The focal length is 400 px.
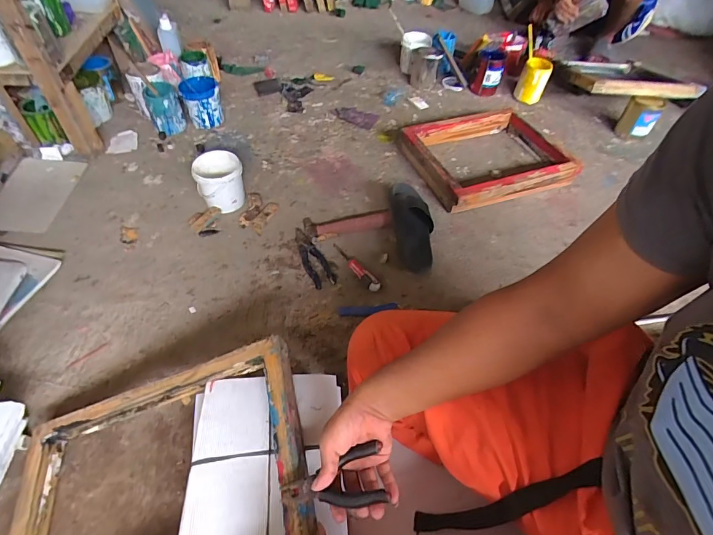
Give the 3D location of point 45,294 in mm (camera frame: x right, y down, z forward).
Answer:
(-668, 59, 856)

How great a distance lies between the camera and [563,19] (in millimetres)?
1377

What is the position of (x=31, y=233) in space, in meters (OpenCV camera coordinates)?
(-0.783, -0.082, 0.958)

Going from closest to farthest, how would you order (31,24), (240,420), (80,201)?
1. (240,420)
2. (31,24)
3. (80,201)

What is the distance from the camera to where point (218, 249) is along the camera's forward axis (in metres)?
0.97

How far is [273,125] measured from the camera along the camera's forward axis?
1280mm

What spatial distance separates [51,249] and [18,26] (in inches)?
19.09

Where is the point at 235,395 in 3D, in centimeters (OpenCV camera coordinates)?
(-19.4, 20.5, 63.6)

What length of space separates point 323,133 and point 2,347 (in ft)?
3.13

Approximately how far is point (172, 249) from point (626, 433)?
0.94 meters

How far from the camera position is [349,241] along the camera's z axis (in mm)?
997

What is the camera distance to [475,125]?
124.8cm

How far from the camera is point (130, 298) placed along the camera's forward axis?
88.2 centimetres

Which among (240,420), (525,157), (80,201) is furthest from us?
(525,157)

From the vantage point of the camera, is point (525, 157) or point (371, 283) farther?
point (525, 157)

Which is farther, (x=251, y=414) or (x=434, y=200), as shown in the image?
(x=434, y=200)

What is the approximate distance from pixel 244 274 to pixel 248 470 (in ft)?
1.55

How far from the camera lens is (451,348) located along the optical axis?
45.1 centimetres

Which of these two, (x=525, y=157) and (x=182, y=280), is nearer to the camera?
(x=182, y=280)

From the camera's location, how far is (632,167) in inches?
48.39

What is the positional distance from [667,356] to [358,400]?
0.32 meters

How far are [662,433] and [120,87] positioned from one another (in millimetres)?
1534

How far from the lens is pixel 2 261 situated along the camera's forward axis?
87.2cm
